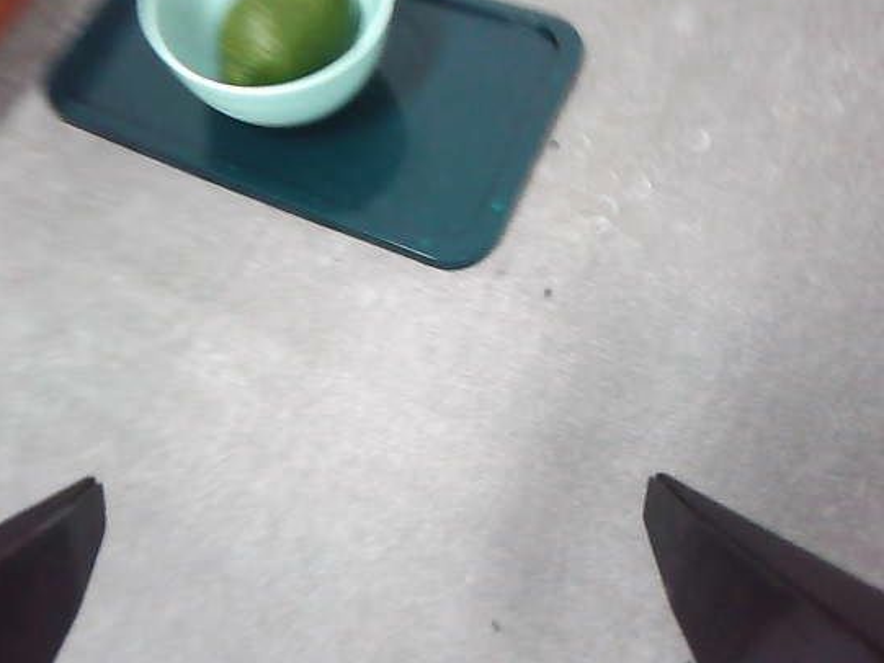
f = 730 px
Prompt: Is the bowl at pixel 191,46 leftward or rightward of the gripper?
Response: left

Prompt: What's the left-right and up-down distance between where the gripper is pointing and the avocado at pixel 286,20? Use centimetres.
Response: left 4.2 and up 7.9

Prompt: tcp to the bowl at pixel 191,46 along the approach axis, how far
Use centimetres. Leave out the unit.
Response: 29.0

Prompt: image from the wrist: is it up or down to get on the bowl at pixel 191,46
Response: up

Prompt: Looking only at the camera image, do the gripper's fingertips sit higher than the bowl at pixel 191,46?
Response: no

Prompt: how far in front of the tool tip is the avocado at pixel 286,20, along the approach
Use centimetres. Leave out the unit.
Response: 27.6

